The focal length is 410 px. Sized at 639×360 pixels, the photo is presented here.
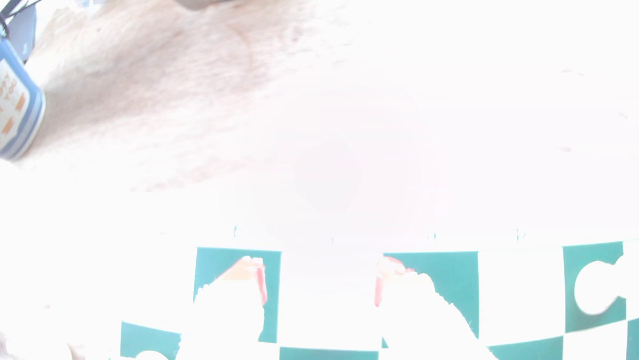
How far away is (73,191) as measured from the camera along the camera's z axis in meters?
0.18

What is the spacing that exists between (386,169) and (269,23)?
10.6cm

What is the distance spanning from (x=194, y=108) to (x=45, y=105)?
138mm

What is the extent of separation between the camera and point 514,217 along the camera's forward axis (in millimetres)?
150

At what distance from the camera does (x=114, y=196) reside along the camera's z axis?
0.17m

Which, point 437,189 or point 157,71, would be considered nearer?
point 437,189

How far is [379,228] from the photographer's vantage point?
15.6cm

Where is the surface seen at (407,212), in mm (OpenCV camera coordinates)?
(27, 9, 156)

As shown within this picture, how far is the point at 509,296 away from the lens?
0.14 metres

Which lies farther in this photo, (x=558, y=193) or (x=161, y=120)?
(x=161, y=120)

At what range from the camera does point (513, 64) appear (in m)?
0.18

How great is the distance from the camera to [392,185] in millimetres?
161

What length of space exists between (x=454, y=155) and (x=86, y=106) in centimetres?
20.8

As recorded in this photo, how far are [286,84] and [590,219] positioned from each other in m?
0.15

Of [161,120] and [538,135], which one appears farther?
[161,120]

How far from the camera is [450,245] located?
0.15 m

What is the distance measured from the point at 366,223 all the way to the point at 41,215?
0.18m

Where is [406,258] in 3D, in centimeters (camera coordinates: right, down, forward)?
(2.6, 2.6, 15.0)

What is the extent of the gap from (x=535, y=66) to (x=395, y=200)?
103mm

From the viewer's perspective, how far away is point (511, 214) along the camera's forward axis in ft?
0.49

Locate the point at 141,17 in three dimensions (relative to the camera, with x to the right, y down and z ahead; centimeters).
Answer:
(-13.0, -11.5, 22.4)
